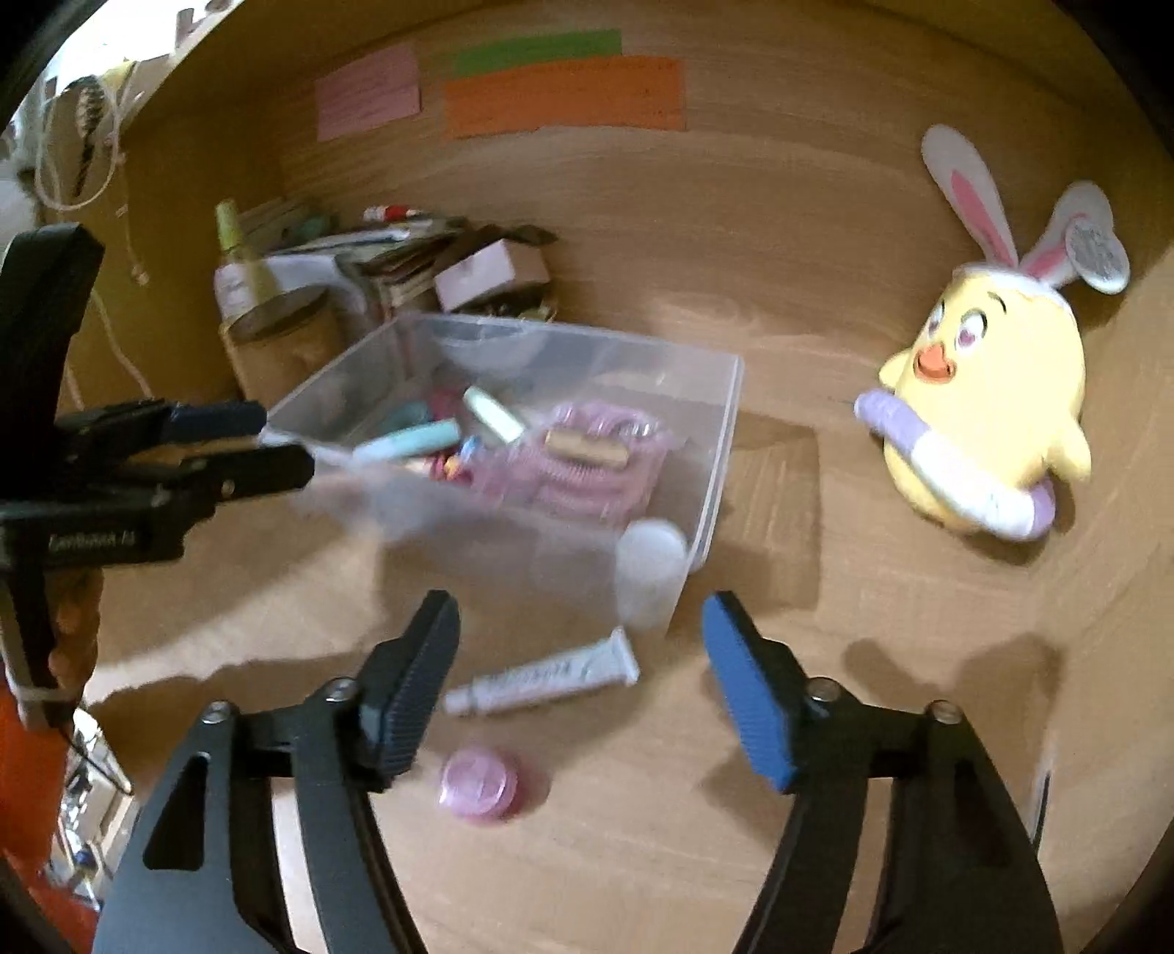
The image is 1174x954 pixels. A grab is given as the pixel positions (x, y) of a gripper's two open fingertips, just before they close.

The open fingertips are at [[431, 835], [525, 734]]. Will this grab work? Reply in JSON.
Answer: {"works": true}

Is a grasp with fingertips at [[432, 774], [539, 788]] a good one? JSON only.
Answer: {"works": true}

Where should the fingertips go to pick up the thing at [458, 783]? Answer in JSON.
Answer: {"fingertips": [[448, 837], [517, 740]]}

